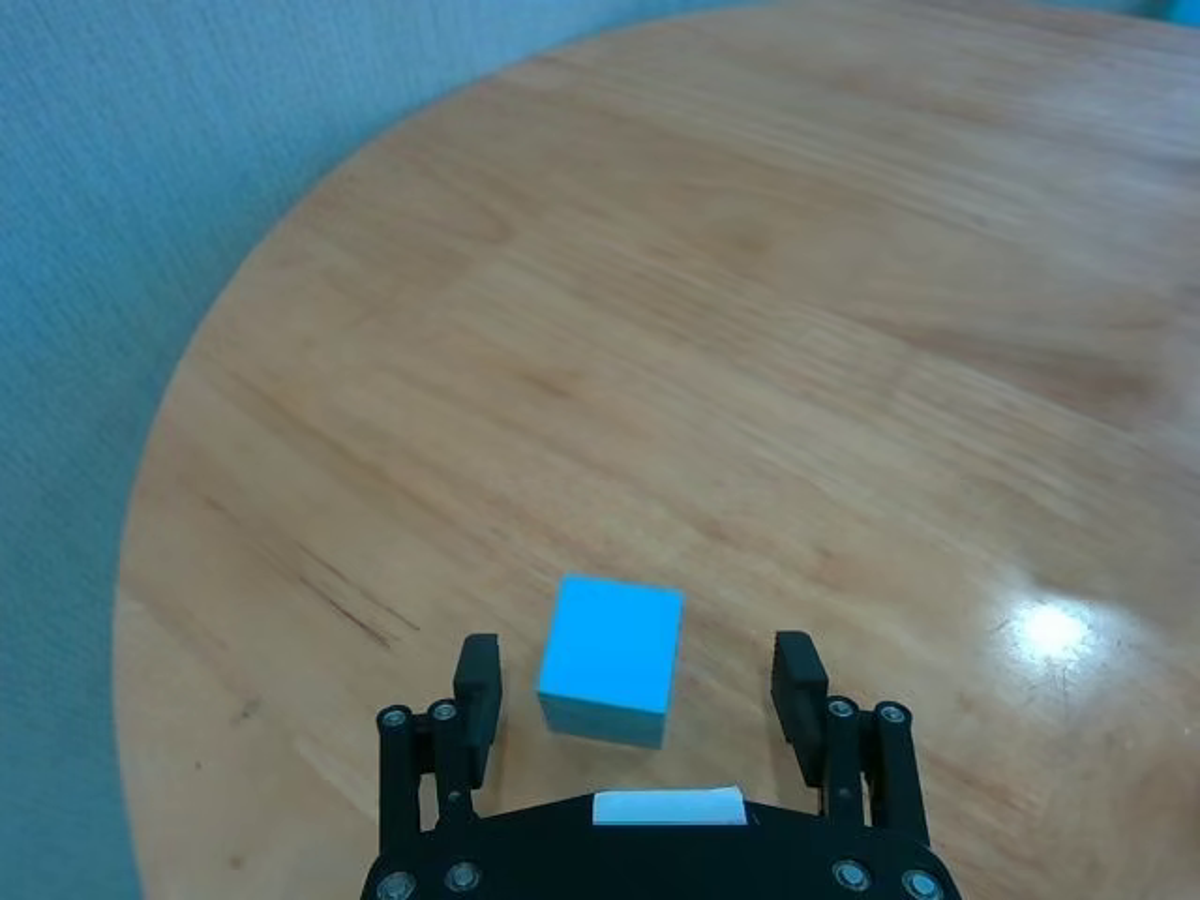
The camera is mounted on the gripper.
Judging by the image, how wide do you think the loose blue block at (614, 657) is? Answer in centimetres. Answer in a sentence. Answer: The breadth of the loose blue block at (614, 657) is about 3.0 cm.
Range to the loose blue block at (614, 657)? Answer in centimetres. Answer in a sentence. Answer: Looking through the camera, the loose blue block at (614, 657) is about 16.9 cm away.
